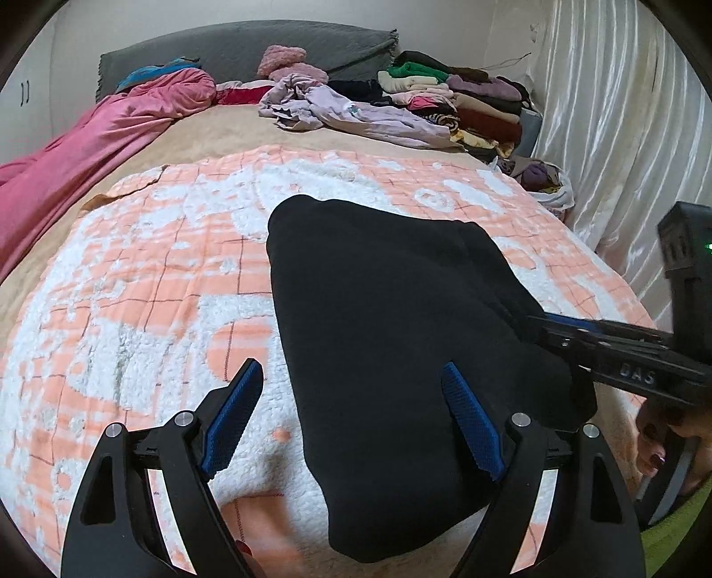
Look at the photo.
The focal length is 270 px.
How big is the depth gap between the lilac garment @ <356, 111> and the spot at pixel <148, 375>? Roughly is fine.
=> About 60 cm
what is distance between the folded black garment @ <392, 320> and the lilac garment @ <356, 111>
Roughly is fine.
=> About 85 cm
I'm wondering how far the spot at pixel <240, 309> is from the spot at pixel <148, 375>. Roughly is fine.
=> About 9 cm
how far away is the folded black garment @ <392, 320> from the camera in this shot
Roughly is fine.
=> About 15 cm
Depth reading at the spot at pixel <244, 239>? Roughly is fine.
=> About 26 cm
Is the spot at pixel <240, 309> nearer than 28 cm to the camera or not? Yes or no?
=> Yes
From this vantage point, how far off is the spot at pixel <183, 488>? Roughly is fine.
=> About 4 cm
How far is the spot at pixel <369, 102> from where the picture was taken? Roughly is fine.
=> About 139 cm
